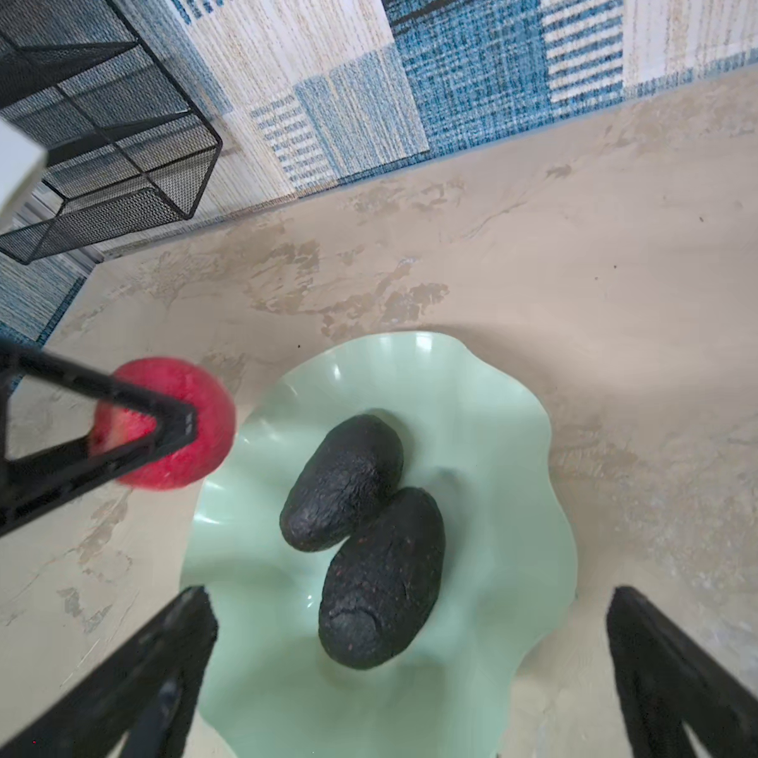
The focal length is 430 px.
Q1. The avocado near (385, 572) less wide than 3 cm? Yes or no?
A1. no

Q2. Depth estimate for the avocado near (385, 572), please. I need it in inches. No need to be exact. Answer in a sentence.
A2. In camera coordinates, the avocado near (385, 572) has a depth of 8 in.

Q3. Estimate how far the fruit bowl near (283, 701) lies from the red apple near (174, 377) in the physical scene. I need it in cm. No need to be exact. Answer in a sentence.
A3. The fruit bowl near (283, 701) lies at a distance from the red apple near (174, 377) of about 16 cm.

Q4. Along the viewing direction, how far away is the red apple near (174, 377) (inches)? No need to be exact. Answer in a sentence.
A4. The red apple near (174, 377) is at a depth of 7 in.

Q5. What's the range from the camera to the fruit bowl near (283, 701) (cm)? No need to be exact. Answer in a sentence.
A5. The distance from the camera to the fruit bowl near (283, 701) is 21 cm.

